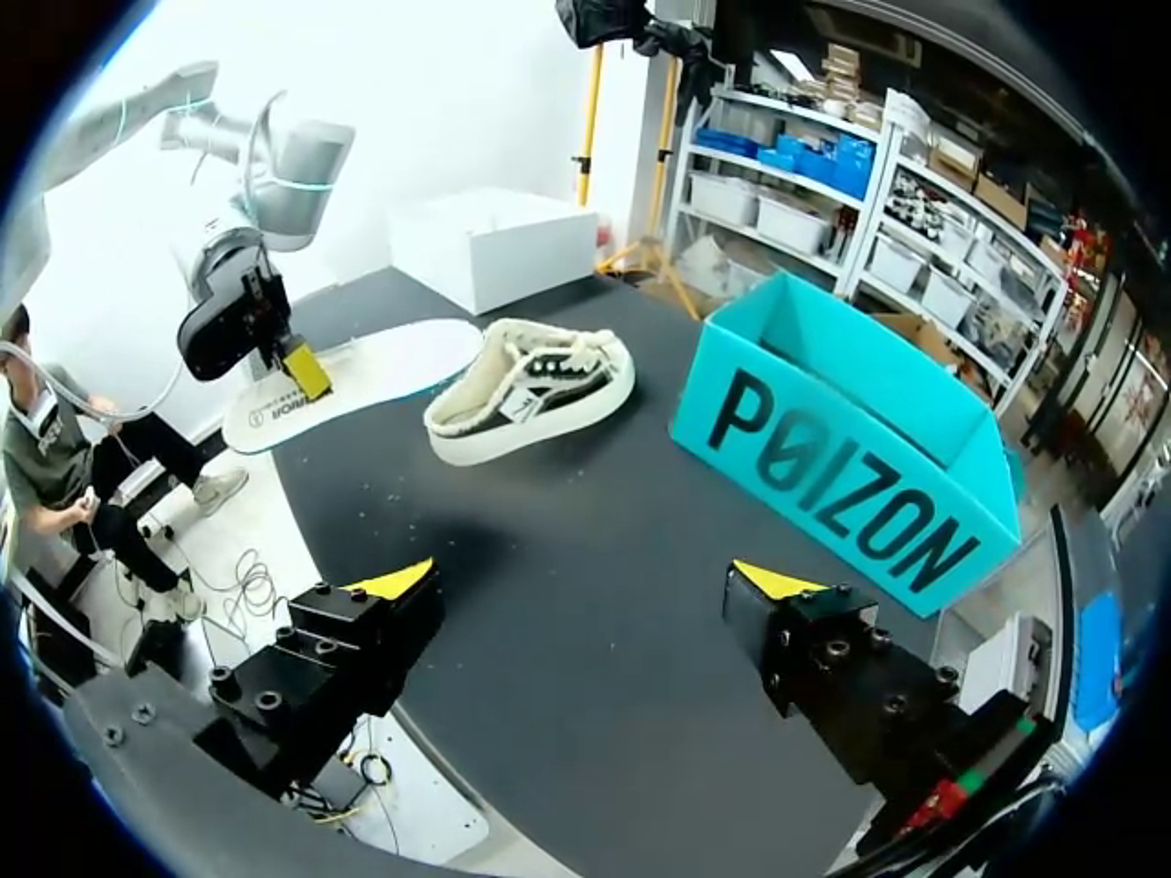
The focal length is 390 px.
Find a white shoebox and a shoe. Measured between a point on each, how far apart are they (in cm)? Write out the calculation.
White shoebox: pixel (489, 247), depth ≈ 54.6 cm
Shoe: pixel (542, 383), depth ≈ 39.1 cm
Difference in the image plane ≈ 26.5 cm
Depth difference = 54.6 - 39.1 = 15.5 cm
Straight-line distance = √(difference in the image plane² + depth difference²) = √(26.5² + 15.5²) = 30.7 cm
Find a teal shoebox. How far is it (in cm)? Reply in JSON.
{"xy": [824, 412], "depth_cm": 28.9}
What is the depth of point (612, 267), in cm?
230.6
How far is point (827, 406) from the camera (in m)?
0.284
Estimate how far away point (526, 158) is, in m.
1.599
